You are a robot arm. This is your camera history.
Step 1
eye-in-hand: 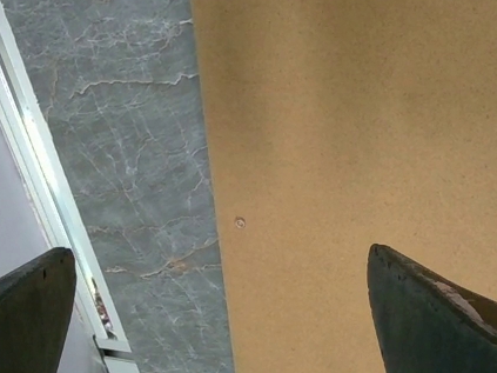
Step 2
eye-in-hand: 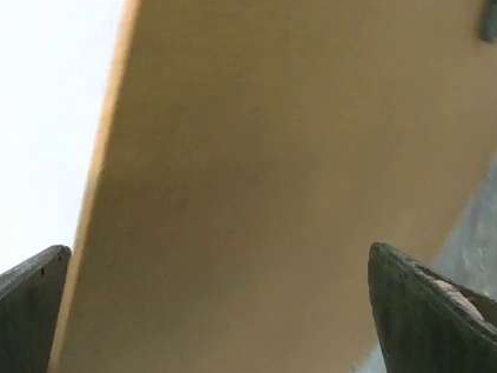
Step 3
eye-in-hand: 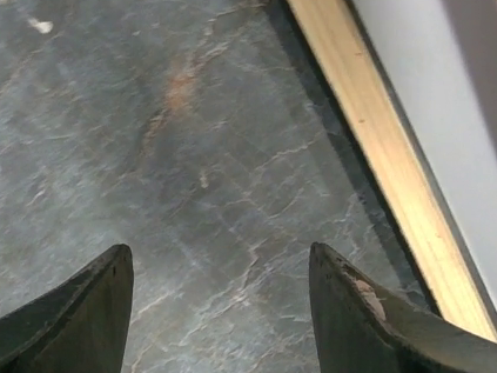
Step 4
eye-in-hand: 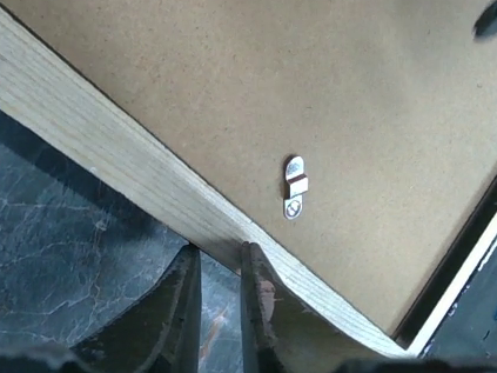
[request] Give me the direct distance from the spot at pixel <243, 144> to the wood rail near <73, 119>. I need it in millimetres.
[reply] Best guess: 57mm.
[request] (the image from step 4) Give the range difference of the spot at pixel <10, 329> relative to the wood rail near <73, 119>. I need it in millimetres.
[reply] 29mm, approximately.
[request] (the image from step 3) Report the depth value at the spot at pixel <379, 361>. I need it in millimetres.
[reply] Around 82mm.
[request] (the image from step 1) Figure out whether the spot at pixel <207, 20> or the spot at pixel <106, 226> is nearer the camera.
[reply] the spot at pixel <207, 20>
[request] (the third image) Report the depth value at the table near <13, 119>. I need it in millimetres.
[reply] Approximately 196mm.
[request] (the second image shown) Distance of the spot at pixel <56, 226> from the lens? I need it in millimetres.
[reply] The spot at pixel <56, 226> sits about 711mm away.
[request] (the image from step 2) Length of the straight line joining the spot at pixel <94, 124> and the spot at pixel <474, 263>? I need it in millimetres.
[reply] Roughly 500mm.
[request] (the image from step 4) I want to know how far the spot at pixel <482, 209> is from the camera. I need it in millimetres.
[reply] Somewhere near 261mm.
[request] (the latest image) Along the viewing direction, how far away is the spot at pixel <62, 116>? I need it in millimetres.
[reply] The spot at pixel <62, 116> sits about 101mm away.
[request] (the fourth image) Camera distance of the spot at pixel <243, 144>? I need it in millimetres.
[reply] It's roughly 149mm from the lens.
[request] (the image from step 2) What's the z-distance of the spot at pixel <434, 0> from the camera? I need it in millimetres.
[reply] About 166mm.
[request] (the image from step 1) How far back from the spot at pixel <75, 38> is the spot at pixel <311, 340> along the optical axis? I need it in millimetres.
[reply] Roughly 38mm farther from the camera.
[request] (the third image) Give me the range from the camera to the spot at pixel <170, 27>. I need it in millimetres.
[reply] It's about 192mm away.
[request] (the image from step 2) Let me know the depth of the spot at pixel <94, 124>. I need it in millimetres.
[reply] Roughly 691mm from the viewpoint.
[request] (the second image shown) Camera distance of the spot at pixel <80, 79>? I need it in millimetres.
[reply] 657mm, roughly.
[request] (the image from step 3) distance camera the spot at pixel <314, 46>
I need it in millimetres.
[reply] I'd estimate 191mm.
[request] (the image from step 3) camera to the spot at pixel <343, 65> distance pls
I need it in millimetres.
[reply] Its depth is about 189mm.
